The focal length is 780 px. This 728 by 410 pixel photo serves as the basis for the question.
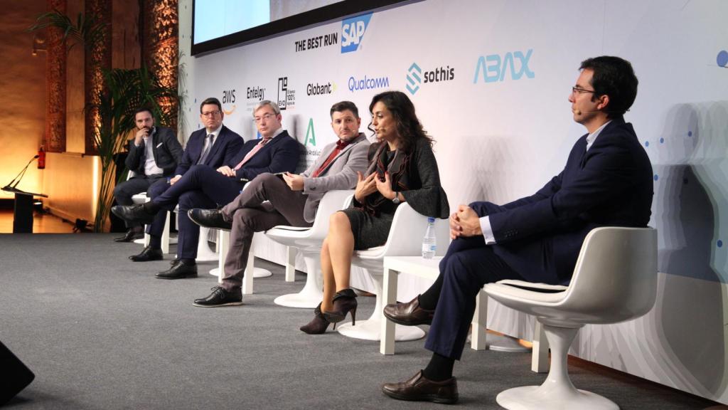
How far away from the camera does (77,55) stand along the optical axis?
1209 cm

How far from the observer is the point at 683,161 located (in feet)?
10.1

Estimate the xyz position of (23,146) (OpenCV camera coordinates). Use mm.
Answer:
(-5912, -1007, 13484)

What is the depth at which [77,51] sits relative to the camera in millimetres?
12047

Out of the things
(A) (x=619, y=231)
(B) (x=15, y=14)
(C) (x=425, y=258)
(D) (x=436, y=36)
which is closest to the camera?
(A) (x=619, y=231)

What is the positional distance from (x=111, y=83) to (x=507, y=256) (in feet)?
21.3

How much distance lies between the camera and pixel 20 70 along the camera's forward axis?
1351cm

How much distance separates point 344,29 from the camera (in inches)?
217

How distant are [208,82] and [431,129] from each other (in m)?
3.87

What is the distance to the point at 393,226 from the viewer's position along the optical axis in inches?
143

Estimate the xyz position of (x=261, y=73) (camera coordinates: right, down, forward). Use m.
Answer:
(-0.90, -1.14, 6.76)

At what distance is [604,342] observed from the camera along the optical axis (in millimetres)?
3396

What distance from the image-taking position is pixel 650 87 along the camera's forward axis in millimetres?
3217

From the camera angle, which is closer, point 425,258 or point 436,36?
point 425,258

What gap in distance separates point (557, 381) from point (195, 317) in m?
2.16

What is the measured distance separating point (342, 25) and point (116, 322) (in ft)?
8.78

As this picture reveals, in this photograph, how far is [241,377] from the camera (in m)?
3.04

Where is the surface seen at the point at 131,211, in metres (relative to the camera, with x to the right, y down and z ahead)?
(-1.84, 0.05, 6.14)

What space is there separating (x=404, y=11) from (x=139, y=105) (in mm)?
4447

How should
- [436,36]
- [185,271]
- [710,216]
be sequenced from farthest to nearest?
[185,271], [436,36], [710,216]

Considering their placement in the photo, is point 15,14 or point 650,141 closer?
point 650,141

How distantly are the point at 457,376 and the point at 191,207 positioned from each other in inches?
115

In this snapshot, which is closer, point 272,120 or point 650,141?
point 650,141
